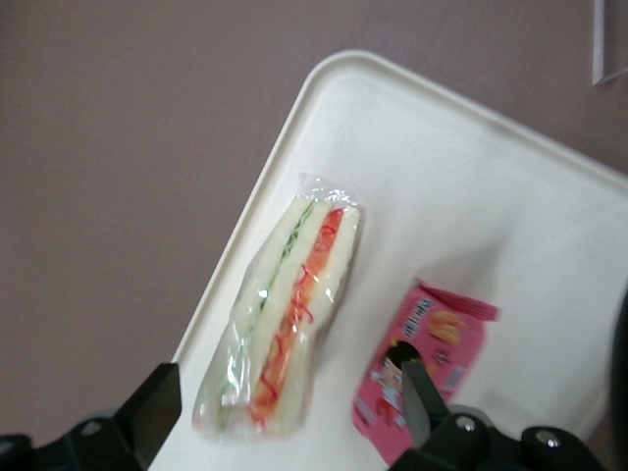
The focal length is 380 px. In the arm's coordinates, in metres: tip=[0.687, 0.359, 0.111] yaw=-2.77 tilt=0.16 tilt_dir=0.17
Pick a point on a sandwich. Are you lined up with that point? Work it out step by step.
Sandwich: at (285, 319)
Spot straight below the gripper: (313, 329)
Gap right in the picture: about -0.013 m
Gap up in the picture: about 0.007 m
Picture right, in the arm's axes = (cos(yaw), sin(yaw)) = (cos(-2.77), sin(-2.77)) = (-0.932, -0.363)
Picture up, in the arm's axes = (-sin(yaw), cos(yaw)) = (0.363, -0.932)
Move = gap right * picture right + gap up * picture up = -0.013 * (-0.932, -0.363) + 0.007 * (0.363, -0.932) = (0.015, -0.002) m
Target = tip + move = (0.687, 0.359) + (0.015, -0.002) = (0.702, 0.357) m
Distance to move = sqrt(0.015^2 + (-0.002)^2) = 0.015 m
Lined up (within 0.02 m)? 0.015 < 0.02, so yes
